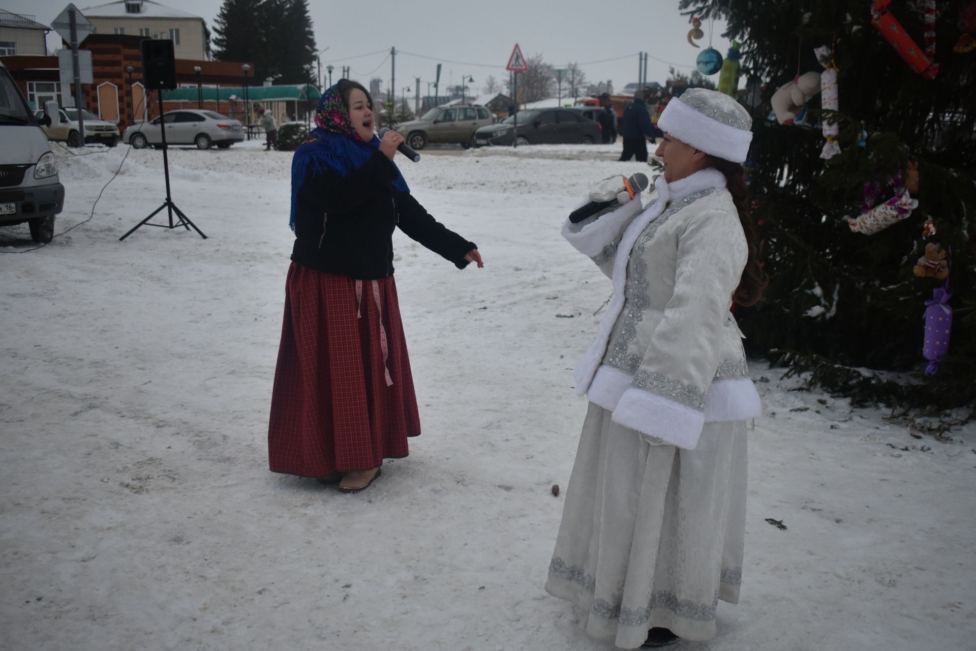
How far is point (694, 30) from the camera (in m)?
5.062
